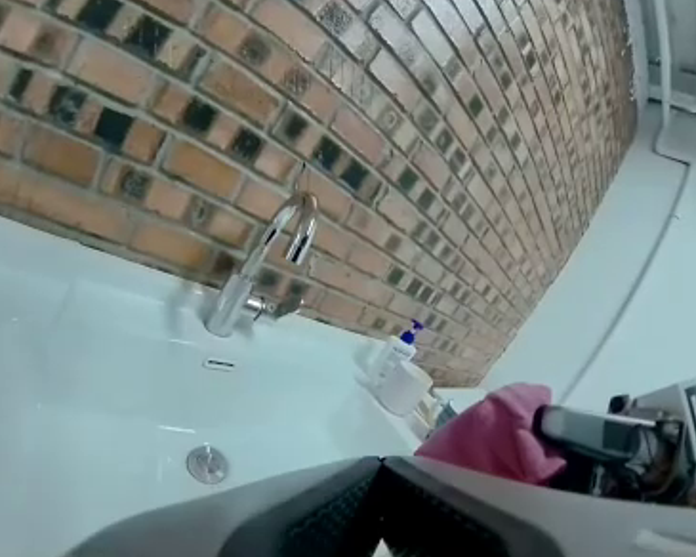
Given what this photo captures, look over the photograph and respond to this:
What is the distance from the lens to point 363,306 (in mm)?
689

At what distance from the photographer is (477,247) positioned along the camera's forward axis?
2.657 ft

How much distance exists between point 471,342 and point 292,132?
1.018 m

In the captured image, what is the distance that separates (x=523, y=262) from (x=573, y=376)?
0.657 metres

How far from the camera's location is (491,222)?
0.786m

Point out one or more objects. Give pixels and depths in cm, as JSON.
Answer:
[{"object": "faucet", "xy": [231, 304], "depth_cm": 43.0}]

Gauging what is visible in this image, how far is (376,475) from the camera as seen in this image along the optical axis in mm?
87

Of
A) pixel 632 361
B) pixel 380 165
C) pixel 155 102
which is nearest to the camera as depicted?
pixel 155 102

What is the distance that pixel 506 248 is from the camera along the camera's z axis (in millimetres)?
896

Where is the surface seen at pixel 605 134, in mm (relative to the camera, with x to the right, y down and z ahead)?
(1104, -666, 932)

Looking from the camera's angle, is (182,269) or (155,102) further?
(182,269)

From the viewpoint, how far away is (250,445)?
419 mm

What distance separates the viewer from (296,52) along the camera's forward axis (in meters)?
0.376

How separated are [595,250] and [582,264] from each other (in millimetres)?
102

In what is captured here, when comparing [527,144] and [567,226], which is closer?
[527,144]

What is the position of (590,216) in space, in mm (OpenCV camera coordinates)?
(1232, -349, 1195)

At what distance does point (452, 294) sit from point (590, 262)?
37.93 inches

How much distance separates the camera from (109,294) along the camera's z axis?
1.145 ft
